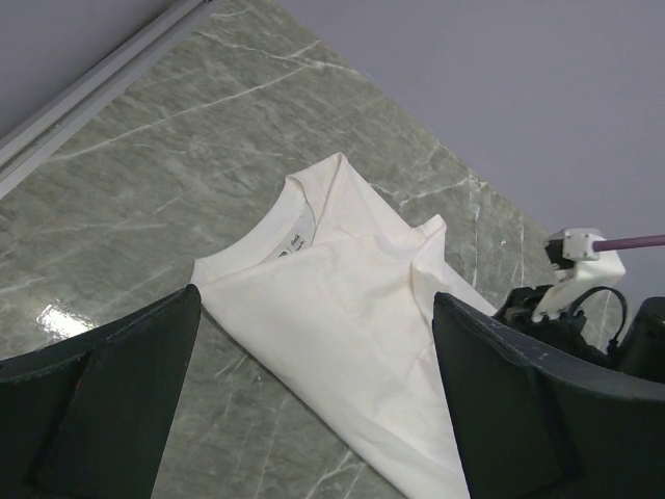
Operator: Between the surface at (474, 343) and the surface at (407, 384), how much farther out is the latter (cm)?
Robot: The surface at (407, 384) is farther from the camera than the surface at (474, 343) by 33.1 centimetres.
Operator: Need depth of the surface at (457, 160) from the camera. Give it in cm.
Robot: Looking through the camera, the surface at (457, 160) is about 62.7 centimetres away.
Operator: Based on this photo, what's the distance between the surface at (520, 472) and the surface at (582, 465) (cm)?
Robot: The actual distance between the surface at (520, 472) and the surface at (582, 465) is close to 2.2 centimetres.
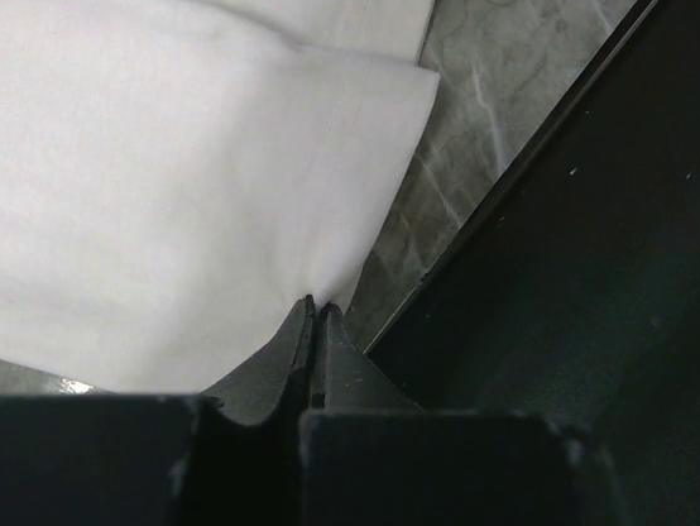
Operator: Need depth of the surface at (364, 17) from the camera. Give it in cm.
Robot: Looking through the camera, the surface at (364, 17) is about 14.6 centimetres away.
Operator: Based on this photo, what's the distance between the surface at (441, 314) and the surface at (689, 5) (cm)?
Robot: The actual distance between the surface at (441, 314) and the surface at (689, 5) is close to 12.1 centimetres.
